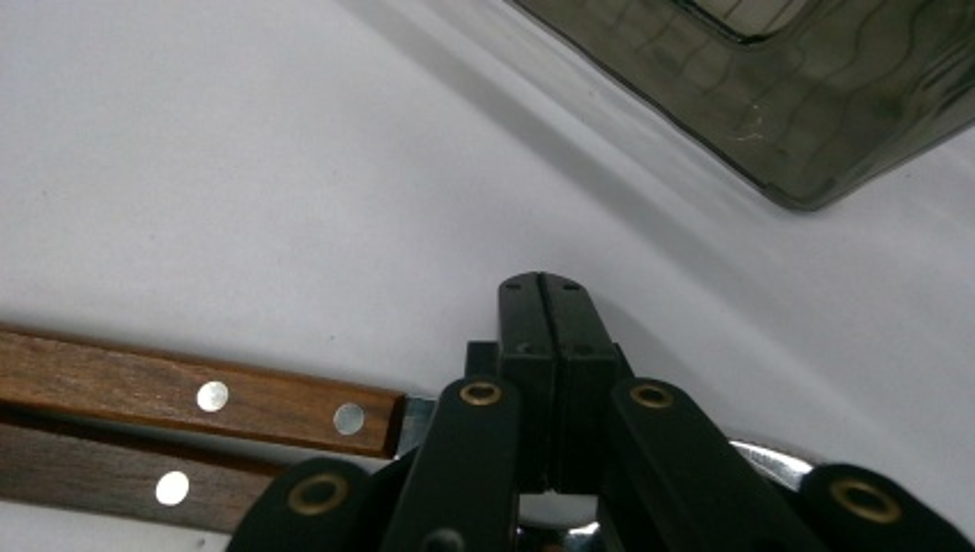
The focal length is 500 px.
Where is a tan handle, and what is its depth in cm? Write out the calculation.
Pixel: (120, 385)
Edges: (192, 429), (203, 359)
Apparent size = √((203 − 192)² + (429 − 359)²) = 71 px
Physical size ≈ 1.4 cm
Distance from the camera = focal length × physical size / apparent size = 500 × 1.4 / 71 = 9.9 cm
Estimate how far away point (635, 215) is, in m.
0.12
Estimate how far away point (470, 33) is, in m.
0.13
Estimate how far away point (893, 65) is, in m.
0.08
